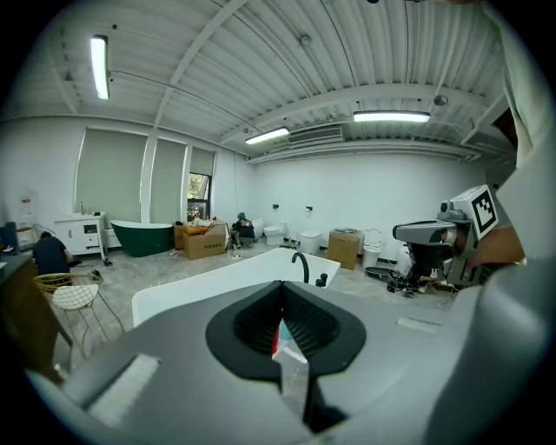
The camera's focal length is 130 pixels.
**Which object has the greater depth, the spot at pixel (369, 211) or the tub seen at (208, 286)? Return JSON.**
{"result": "spot at pixel (369, 211)"}

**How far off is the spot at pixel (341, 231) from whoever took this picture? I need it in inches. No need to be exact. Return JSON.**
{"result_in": 99}

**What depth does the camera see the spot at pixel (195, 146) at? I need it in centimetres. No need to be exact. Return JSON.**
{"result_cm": 269}

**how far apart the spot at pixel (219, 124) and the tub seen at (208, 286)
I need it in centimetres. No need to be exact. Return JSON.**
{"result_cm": 317}

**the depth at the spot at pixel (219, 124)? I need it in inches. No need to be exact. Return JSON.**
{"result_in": 93}

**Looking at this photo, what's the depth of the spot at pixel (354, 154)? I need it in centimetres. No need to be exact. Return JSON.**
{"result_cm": 261}

